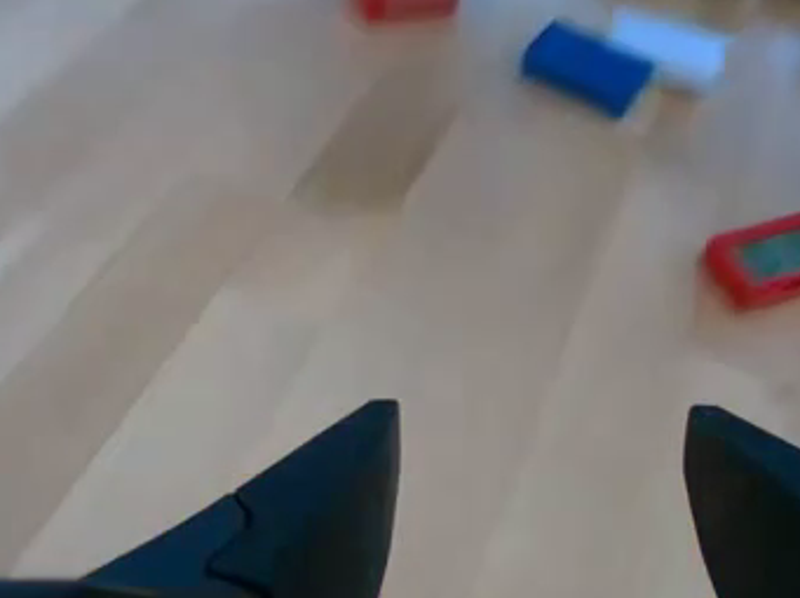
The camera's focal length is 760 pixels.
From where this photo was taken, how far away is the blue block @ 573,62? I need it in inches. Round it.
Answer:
16 inches
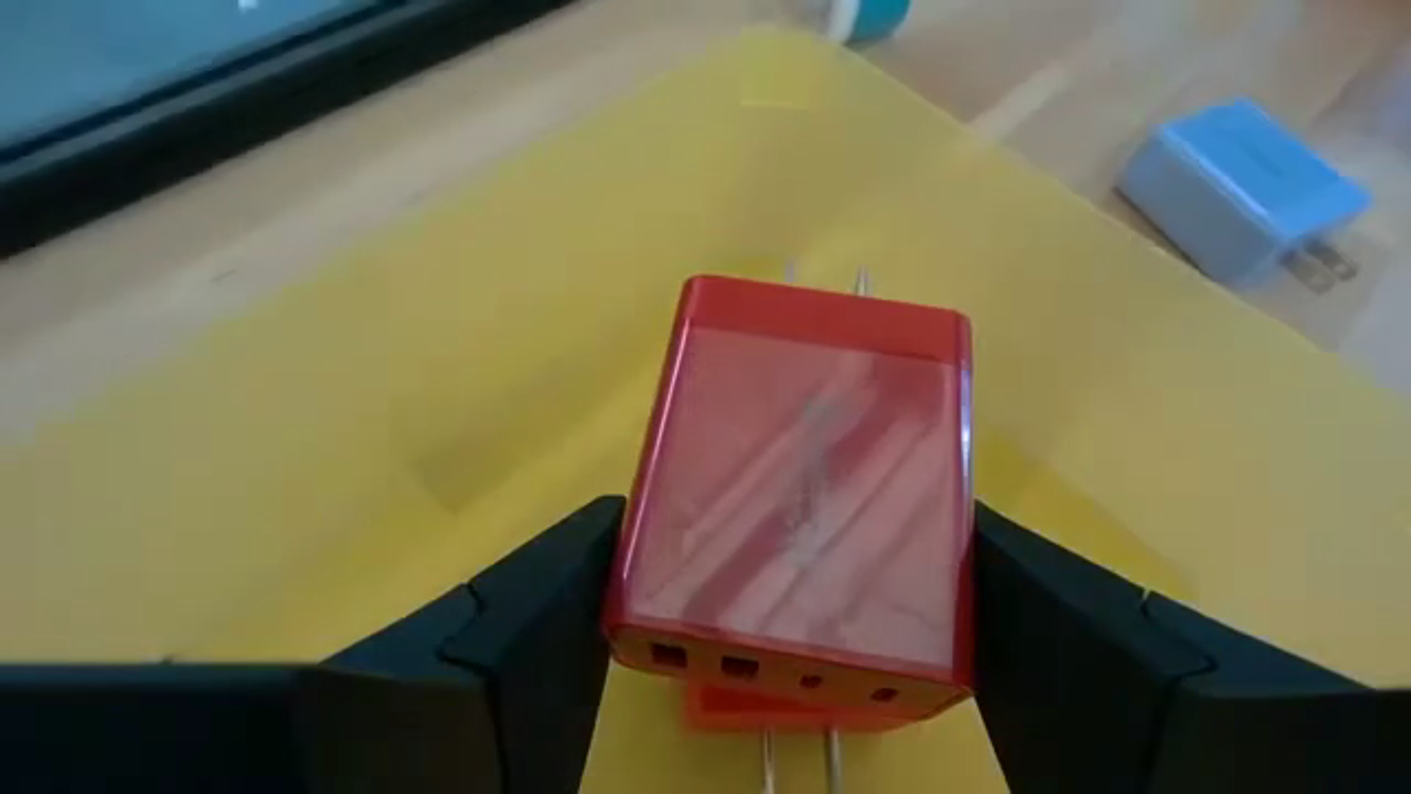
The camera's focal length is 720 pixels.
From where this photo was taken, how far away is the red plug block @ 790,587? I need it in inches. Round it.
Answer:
3 inches
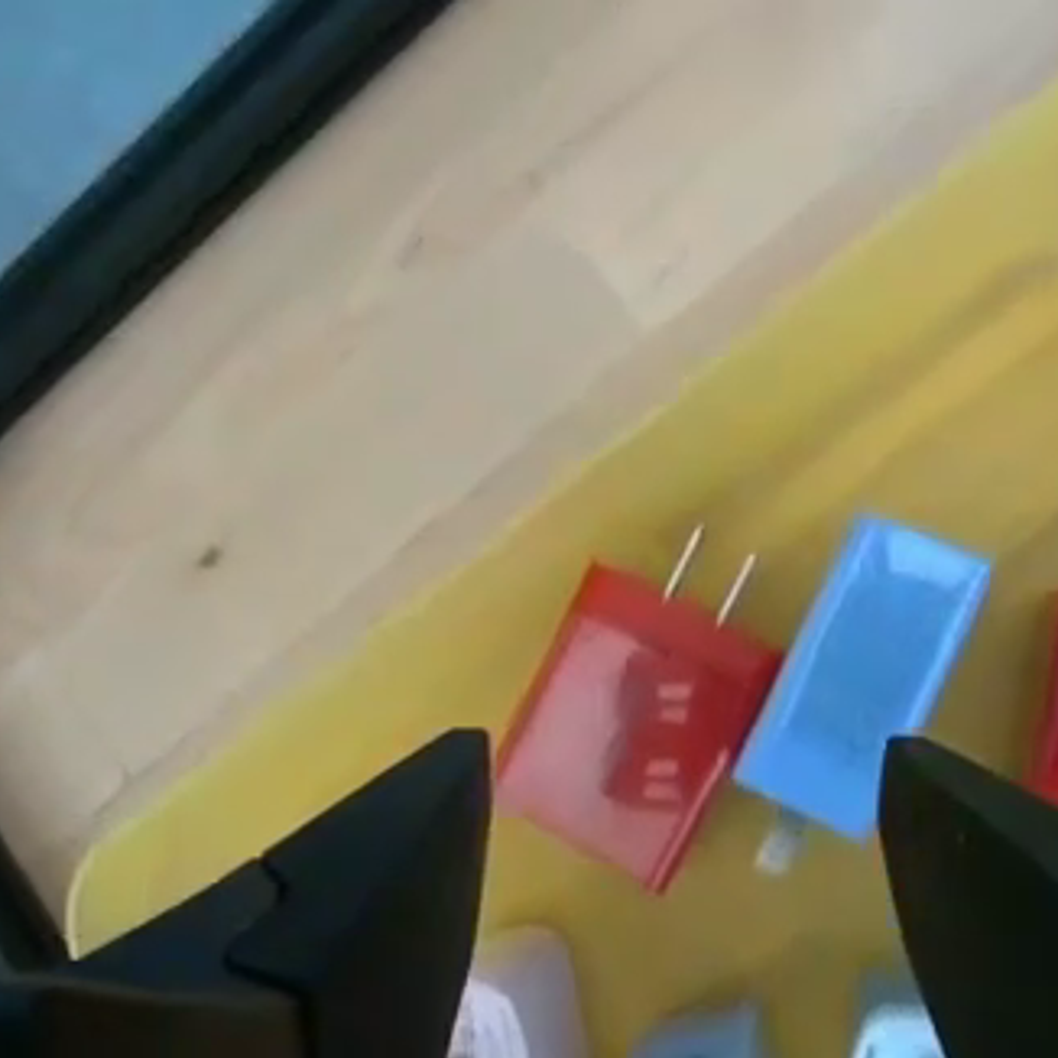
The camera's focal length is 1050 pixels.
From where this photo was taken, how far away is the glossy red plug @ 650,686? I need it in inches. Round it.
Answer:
8 inches
